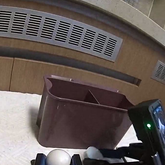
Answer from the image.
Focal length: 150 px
Determine the distance from pixel (32, 30) to the ball-ended utensil at (58, 159).
(a) 62.7 centimeters
(b) 32.6 centimeters
(c) 120.9 centimeters
Answer:
b
Next: pixel (73, 91) or the ball-ended utensil at (58, 159), which is closer to the camera?
(a) pixel (73, 91)
(b) the ball-ended utensil at (58, 159)
Answer:
b
From where this photo was taken, how far away is pixel (32, 30)?
(a) 69.5 centimeters
(b) 34.2 centimeters
(c) 8.3 centimeters
(d) 16.8 centimeters
Answer:
b
How far off is pixel (163, 130) from whoever took this picture?
(a) 15.7 centimeters
(b) 10.0 centimeters
(c) 24.6 centimeters
Answer:
a
I'm wondering how far pixel (94, 21) is from pixel (44, 150).
(a) 111.9 centimeters
(b) 34.1 centimeters
(c) 202.7 centimeters
(d) 61.8 centimeters
Answer:
b
What's the difference between how far pixel (94, 21) is and how far pixel (127, 144) is from the camera?
(a) 16.2 centimeters
(b) 2.9 centimeters
(c) 9.1 centimeters
(d) 5.1 centimeters
Answer:
d
Can you tell if pixel (44, 150) is more than 56 centimeters away from the camera?
(a) Yes
(b) No
Answer:
b
distance camera pixel (101, 37)
(a) 72.8 centimeters
(b) 41.6 centimeters
(c) 127.4 centimeters
(d) 23.8 centimeters
Answer:
b
